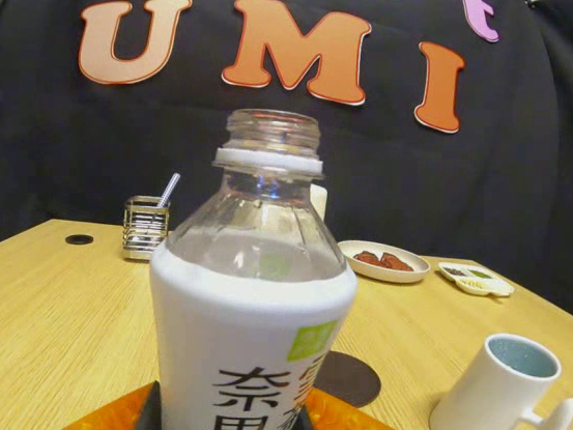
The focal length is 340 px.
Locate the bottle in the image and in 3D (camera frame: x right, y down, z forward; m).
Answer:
(249, 348), at (-0.008, 0.037, 0.075)

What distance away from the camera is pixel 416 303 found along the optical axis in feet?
1.48

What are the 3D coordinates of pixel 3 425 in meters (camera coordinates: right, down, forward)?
(-0.174, 0.152, 0.115)

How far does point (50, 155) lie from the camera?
62.3cm

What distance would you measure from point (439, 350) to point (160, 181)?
2.044ft

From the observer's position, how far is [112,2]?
576mm

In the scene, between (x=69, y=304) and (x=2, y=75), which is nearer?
(x=69, y=304)

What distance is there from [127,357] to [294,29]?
0.77 metres

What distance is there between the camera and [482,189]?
847mm

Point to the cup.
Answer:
(496, 401)

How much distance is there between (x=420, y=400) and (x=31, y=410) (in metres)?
0.30

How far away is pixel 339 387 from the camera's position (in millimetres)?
243

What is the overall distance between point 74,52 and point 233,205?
80.7cm

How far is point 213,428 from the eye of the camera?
0.08m

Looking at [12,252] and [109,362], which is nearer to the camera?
[109,362]

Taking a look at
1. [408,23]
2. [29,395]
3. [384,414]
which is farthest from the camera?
[408,23]

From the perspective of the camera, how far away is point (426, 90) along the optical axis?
29.78 inches

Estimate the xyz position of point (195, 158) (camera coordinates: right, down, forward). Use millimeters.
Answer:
(-186, -140, 684)

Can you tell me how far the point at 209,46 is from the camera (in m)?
0.64
